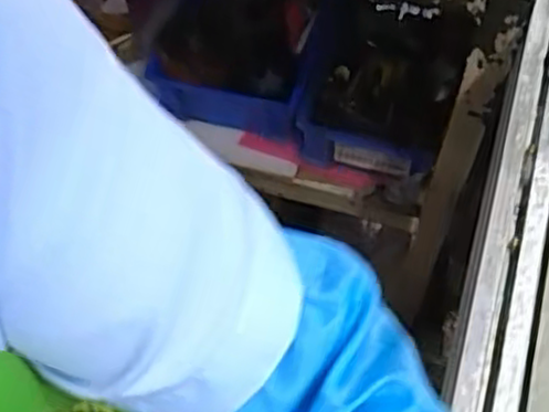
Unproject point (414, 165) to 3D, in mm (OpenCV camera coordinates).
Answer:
(177, -52, 979)

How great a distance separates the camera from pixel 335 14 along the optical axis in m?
1.114

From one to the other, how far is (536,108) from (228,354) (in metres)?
0.431

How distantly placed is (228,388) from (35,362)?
0.062 metres

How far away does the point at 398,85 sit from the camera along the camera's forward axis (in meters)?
1.142

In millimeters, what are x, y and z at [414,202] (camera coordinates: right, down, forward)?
(179, -5, 994)

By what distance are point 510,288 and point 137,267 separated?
353 millimetres

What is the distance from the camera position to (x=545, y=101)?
604 millimetres

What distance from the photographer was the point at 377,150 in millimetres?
975

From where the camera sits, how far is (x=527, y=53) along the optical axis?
24.55 inches

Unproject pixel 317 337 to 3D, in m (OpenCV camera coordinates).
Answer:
(0.016, 0.048, 0.291)

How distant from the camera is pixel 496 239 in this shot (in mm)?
531

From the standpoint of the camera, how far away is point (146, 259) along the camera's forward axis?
0.243 meters

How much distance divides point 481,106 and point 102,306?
1.926ft

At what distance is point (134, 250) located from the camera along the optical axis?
0.241 m

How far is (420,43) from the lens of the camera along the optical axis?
3.537 ft
